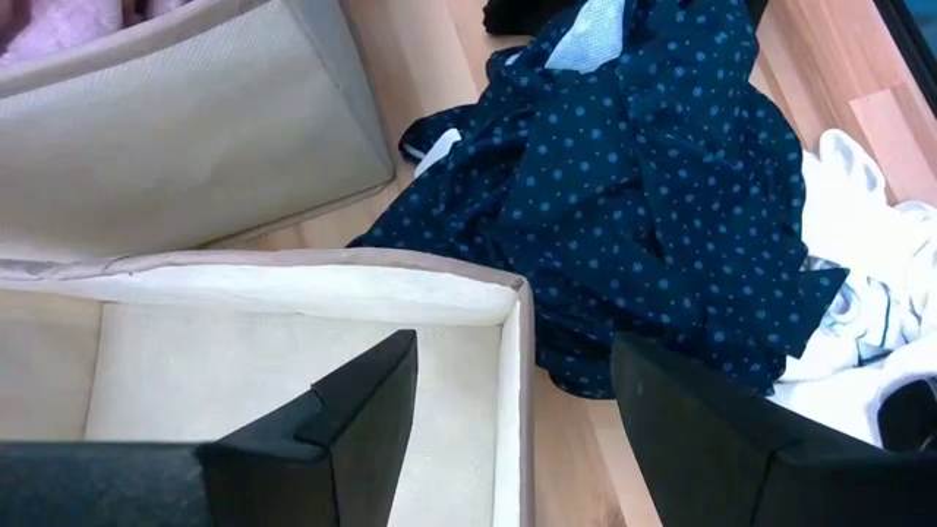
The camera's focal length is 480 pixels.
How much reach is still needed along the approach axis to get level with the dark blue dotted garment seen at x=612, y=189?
That'd be 16.3 cm.

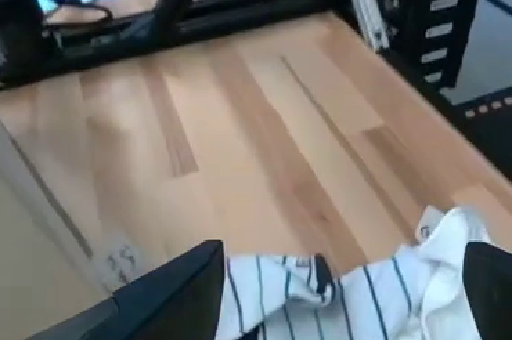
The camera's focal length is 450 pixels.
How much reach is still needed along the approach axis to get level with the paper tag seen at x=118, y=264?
That'd be 19.0 cm.

